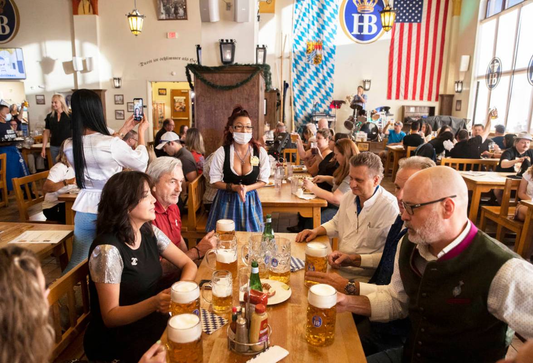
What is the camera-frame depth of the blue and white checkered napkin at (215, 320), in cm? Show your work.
Opposite edges: (201, 321), (227, 321)
Real size across the view ≈ 10.4 cm
Size in the image = 227 - 201 = 26 px
Focal length ≈ 360 px
Depth = focal length * real size / size in the image = 360 * 10.4 / 26 = 144.0 cm
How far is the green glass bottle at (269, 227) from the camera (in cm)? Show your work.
Opposite edges: (267, 214), (269, 240)
Real size across the view ≈ 15.7 cm
Size in the image = sqrt((269 - 267)^2 + (240 - 214)^2) = 26 px
Depth = focal length * real size / size in the image = 360 * 15.7 / 26 = 217.4 cm
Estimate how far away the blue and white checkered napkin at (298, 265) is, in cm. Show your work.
Opposite edges: (292, 256), (292, 272)
Real size across the view ≈ 8.5 cm
Size in the image = 272 - 256 = 16 px
Depth = focal length * real size / size in the image = 360 * 8.5 / 16 = 191.2 cm
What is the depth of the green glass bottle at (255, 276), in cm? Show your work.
Opposite edges: (252, 260), (258, 290)
Real size across the view ≈ 13.0 cm
Size in the image = sqrt((258 - 252)^2 + (290 - 260)^2) = 31 px
Depth = focal length * real size / size in the image = 360 * 13.0 / 31 = 151.0 cm
